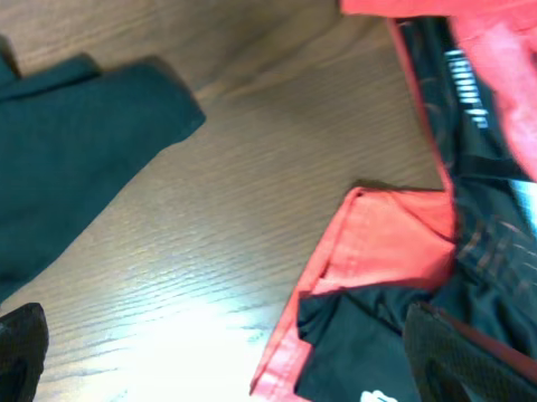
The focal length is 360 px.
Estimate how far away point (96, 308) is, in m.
0.285
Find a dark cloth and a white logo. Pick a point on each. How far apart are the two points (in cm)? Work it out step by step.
Dark cloth: pixel (6, 152), depth ≈ 28.7 cm
White logo: pixel (465, 82), depth ≈ 24.6 cm
Difference across the image ≈ 34.2 cm
Depth difference = 28.7 - 24.6 = 4.1 cm
Distance = √(difference across the image² + depth difference²) = √(34.2² + 4.1²) = 34.4 cm
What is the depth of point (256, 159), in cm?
27.9
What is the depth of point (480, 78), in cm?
24.1
